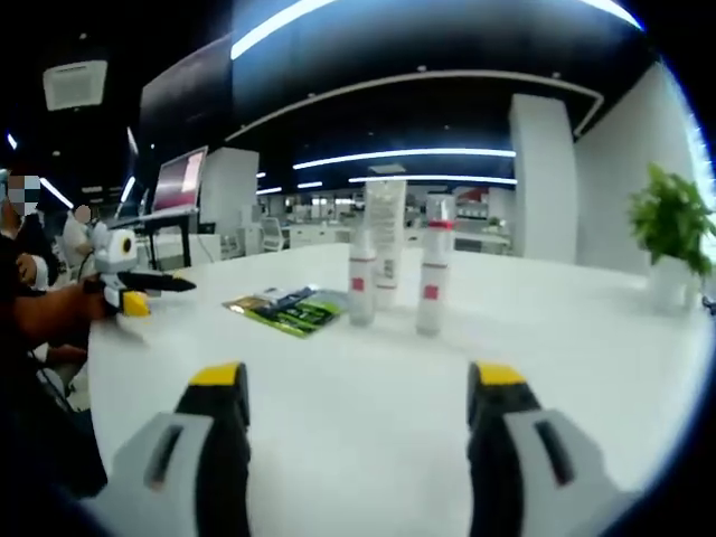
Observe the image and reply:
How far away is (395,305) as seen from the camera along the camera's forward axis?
376 mm

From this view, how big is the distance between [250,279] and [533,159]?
276.9cm

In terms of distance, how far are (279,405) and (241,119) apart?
4.442m

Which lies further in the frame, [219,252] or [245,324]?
[219,252]

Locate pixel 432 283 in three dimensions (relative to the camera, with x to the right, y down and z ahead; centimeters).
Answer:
(8.2, 2.1, 24.7)

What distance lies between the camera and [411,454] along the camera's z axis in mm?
118

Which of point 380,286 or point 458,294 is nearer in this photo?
point 380,286

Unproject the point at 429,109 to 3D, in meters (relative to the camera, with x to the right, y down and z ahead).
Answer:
(1.083, -2.343, 2.863)

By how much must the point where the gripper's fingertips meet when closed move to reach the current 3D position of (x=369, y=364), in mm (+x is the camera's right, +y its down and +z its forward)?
(2, 47, 100)

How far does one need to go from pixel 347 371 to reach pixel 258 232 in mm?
3799

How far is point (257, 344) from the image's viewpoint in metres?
0.247

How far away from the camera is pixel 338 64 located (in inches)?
78.70

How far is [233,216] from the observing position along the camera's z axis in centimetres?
423.9

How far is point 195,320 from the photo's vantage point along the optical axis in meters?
0.280

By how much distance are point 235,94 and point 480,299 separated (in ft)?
12.254

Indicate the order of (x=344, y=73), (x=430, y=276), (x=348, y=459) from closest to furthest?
(x=348, y=459) < (x=430, y=276) < (x=344, y=73)

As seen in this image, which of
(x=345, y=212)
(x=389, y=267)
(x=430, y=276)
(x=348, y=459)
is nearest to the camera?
(x=348, y=459)

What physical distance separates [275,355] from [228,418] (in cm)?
18.0

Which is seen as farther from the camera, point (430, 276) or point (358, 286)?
point (358, 286)

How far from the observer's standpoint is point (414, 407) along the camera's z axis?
166 mm

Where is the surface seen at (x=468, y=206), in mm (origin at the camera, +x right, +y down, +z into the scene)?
(2400, -1260, 4583)

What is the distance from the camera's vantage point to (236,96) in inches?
95.87

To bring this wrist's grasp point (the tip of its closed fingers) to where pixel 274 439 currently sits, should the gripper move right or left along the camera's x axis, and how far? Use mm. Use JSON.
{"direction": "left", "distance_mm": 71}

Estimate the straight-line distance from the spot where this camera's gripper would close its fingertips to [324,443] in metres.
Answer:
0.079

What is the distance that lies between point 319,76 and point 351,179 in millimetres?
2678

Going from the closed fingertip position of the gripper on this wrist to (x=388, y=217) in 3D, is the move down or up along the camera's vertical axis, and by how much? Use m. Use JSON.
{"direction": "up", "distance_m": 0.121}

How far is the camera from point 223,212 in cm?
404.4
